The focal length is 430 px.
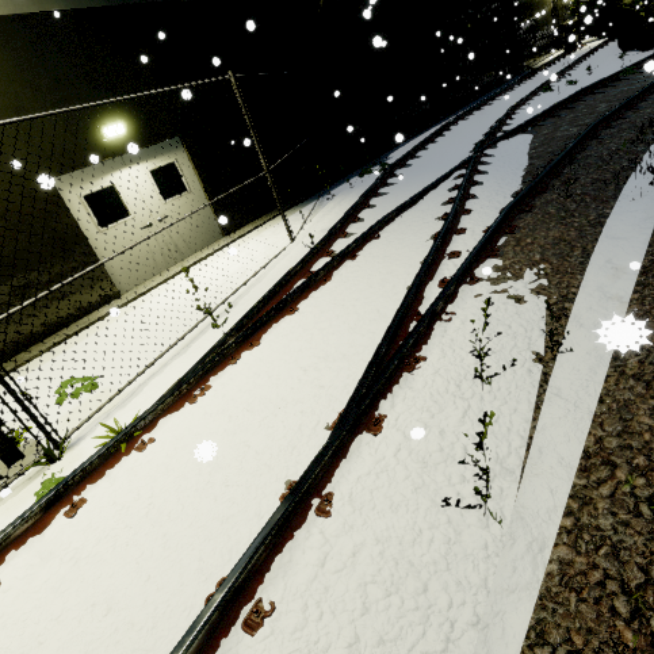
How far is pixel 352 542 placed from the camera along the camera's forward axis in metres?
2.51

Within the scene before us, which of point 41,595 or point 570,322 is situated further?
point 570,322

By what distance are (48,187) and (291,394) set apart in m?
3.67

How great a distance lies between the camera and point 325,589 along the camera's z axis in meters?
2.34

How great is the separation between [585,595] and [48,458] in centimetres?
460

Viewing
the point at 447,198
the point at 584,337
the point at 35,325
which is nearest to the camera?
the point at 584,337

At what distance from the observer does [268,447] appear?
3.50m

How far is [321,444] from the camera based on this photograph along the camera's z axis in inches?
129

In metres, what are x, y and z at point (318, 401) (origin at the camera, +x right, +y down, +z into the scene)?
(-0.06, 0.65, 3.78)

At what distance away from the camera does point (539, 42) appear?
28.5 meters

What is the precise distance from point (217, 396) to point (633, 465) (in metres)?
3.47

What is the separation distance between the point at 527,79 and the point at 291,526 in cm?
2432

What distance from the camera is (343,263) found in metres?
6.43

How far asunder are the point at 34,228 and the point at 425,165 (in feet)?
27.0

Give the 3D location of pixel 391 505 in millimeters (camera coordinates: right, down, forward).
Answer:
(405, 1102, 2663)

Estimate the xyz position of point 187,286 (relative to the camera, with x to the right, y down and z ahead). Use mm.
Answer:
(-2748, -808, 8694)

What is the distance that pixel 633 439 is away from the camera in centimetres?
263

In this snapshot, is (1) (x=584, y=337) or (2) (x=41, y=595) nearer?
(2) (x=41, y=595)

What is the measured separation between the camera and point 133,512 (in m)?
3.36

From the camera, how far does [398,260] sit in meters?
5.90

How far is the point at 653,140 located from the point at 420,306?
19.3ft

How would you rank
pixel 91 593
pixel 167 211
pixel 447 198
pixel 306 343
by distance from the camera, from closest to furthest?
pixel 91 593 < pixel 306 343 < pixel 447 198 < pixel 167 211

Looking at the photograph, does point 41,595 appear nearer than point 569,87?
Yes
